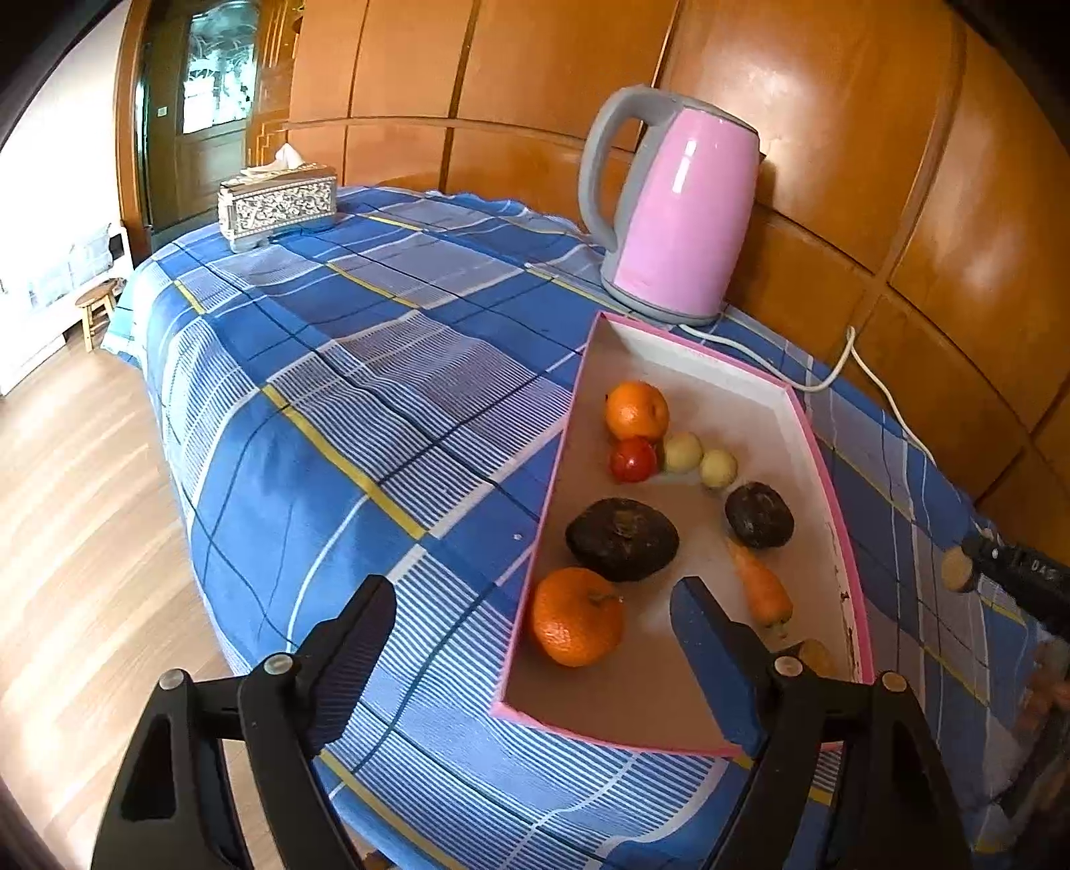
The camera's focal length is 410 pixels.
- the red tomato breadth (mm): 27
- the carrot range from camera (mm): 180
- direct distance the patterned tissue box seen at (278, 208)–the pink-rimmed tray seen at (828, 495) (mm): 674
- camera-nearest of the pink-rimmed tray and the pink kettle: pink-rimmed tray
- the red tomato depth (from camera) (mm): 219
